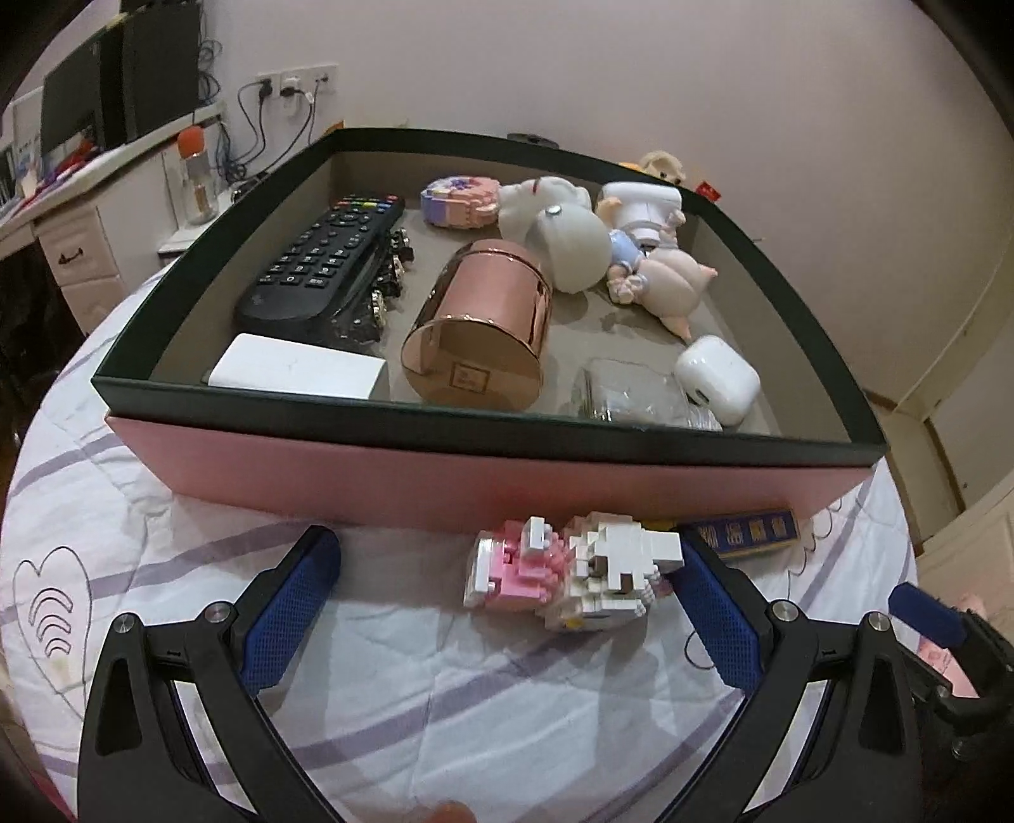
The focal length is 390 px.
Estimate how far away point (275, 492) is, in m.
0.094
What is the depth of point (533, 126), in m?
0.803
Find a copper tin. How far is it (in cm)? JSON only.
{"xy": [476, 338], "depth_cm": 11.0}
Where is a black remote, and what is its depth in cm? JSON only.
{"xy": [325, 292], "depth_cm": 14.3}
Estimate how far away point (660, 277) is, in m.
0.178
